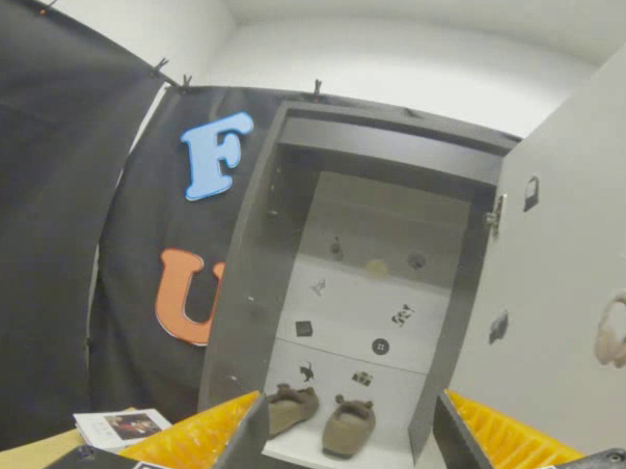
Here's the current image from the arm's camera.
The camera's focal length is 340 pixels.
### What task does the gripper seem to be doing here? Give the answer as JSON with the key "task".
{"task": "putting a pair of shoes into or taking them out of an open cabinet"}

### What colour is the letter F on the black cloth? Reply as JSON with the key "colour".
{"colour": "blue"}

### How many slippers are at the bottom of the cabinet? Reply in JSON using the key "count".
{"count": 2}

### Looking at this photo, what's the depth of the white bottom shelf at <342, 458>?
46.4 cm

